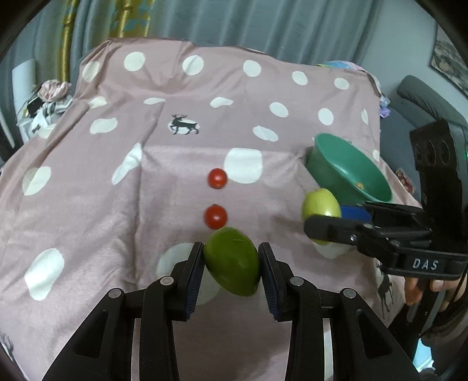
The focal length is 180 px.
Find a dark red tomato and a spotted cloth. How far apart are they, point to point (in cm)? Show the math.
Dark red tomato: at (215, 214), depth ≈ 20.2 cm
Spotted cloth: at (104, 199), depth ≈ 19.4 cm
Offset across the image ≈ 15.0 cm
Depth offset = 20.2 - 19.4 = 0.8 cm
Total distance = √(offset across the image² + depth offset²) = √(15.0² + 0.8²) = 15.0 cm
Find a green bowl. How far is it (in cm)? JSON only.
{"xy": [348, 183], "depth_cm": 23.2}
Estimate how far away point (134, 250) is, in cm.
15.2
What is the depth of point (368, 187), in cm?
34.2
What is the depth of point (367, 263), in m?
0.18
